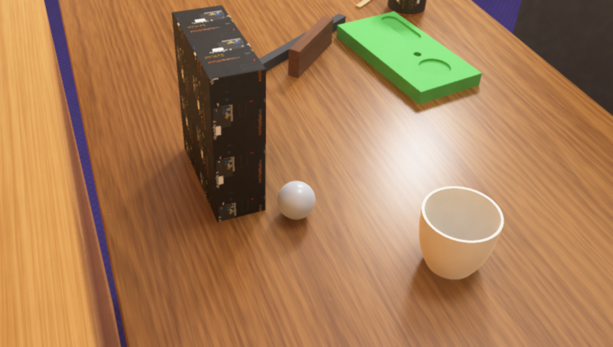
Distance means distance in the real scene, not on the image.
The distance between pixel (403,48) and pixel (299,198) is 40.1 centimetres.
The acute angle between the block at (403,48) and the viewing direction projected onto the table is 32 degrees.
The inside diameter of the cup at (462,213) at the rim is 7.7 centimetres.
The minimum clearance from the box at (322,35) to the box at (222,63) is 17.7 centimetres.
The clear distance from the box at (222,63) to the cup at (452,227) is 17.1 centimetres.
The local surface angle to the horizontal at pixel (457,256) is 85 degrees.
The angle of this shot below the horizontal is 40 degrees.
